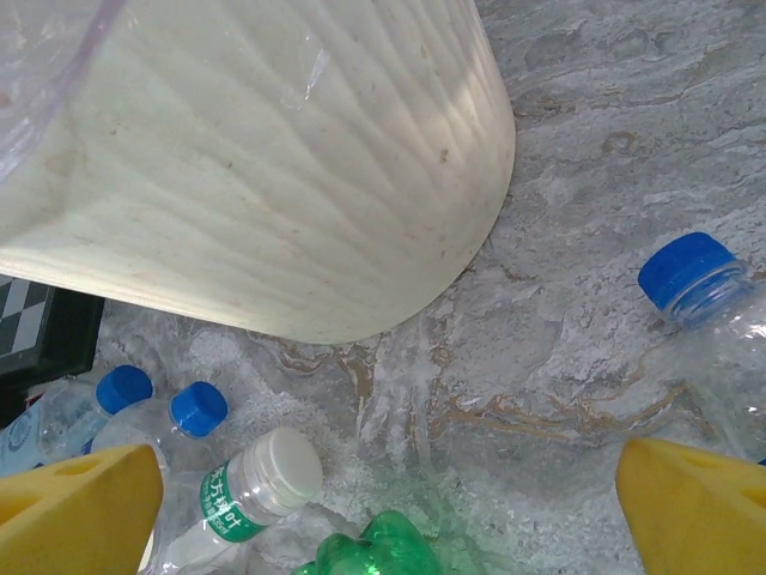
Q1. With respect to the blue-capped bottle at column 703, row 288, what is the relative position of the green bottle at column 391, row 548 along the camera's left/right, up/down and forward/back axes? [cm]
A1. left 10.6; down 10.2; forward 2.5

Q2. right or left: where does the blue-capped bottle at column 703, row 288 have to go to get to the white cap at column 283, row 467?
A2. left

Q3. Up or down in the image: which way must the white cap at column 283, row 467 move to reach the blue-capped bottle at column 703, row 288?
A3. up

